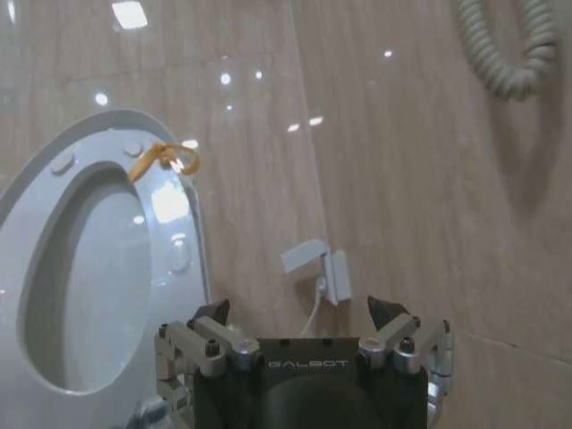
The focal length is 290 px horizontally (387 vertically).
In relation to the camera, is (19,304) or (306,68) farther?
(306,68)

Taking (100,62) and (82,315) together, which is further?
(100,62)

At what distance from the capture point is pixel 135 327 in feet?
1.568

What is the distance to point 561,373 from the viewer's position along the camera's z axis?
19.1cm

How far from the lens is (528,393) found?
21.8cm

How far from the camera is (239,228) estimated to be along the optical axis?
82.6 centimetres

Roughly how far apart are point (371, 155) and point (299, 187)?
40.0 cm

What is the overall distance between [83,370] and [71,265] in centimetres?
14.8

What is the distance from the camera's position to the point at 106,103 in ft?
2.721

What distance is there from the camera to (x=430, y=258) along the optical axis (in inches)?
12.92

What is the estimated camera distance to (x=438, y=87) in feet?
0.923

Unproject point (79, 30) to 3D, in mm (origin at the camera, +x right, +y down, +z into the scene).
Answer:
(-606, -414, 843)

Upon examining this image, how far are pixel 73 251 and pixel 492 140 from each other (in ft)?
2.118

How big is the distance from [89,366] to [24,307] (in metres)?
0.122

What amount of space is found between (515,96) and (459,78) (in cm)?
6.4

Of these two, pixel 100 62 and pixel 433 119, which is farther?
pixel 100 62

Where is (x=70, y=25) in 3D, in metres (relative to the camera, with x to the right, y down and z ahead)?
(-0.631, -0.425, 0.842)

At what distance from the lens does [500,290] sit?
0.767ft

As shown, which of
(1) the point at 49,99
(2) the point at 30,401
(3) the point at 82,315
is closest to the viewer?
(2) the point at 30,401

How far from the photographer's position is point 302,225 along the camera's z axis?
0.832 m

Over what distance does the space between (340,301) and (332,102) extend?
0.340 meters

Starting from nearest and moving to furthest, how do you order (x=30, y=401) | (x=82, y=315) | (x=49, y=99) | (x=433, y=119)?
1. (x=433, y=119)
2. (x=30, y=401)
3. (x=82, y=315)
4. (x=49, y=99)

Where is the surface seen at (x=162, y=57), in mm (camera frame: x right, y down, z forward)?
(-370, -362, 861)
